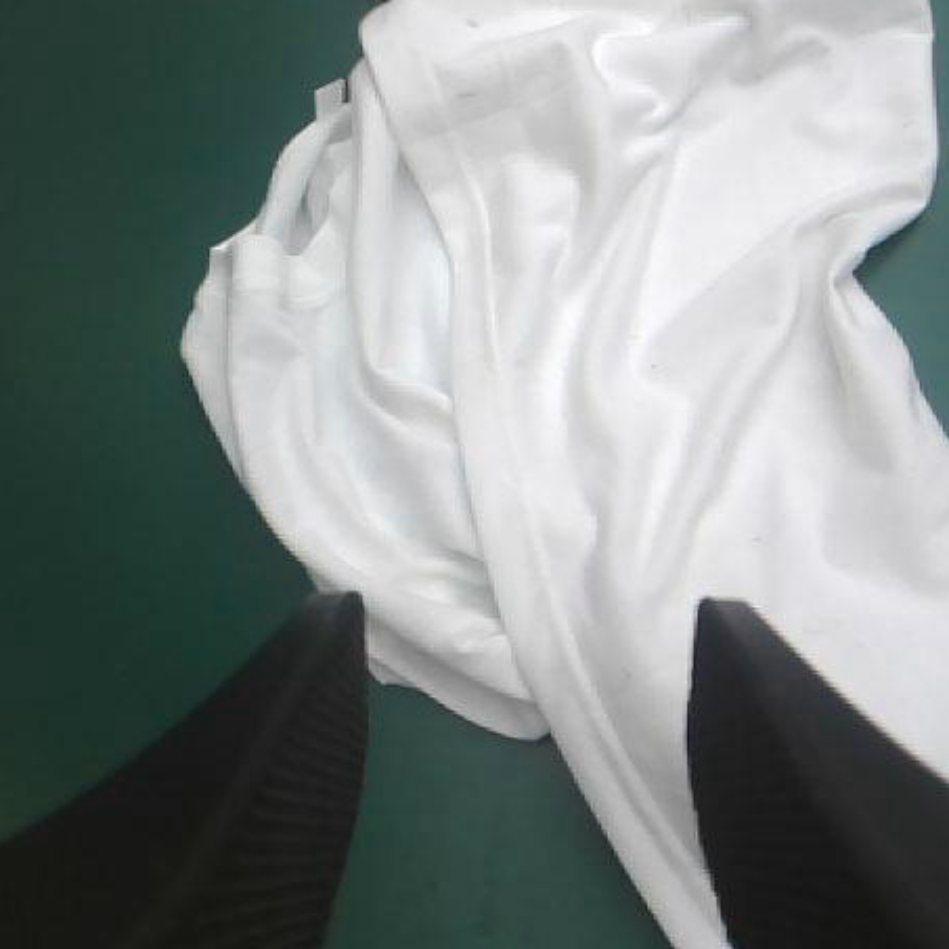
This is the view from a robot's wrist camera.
Which side of the fingers is the T-shirt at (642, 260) on, and how far over? Use a full sentence. Measured sideways from the fingers, the position of the T-shirt is 4.9 cm to the right.
i need the depth for the T-shirt
Use a full sentence. The image puts the T-shirt at a depth of 41.5 cm.
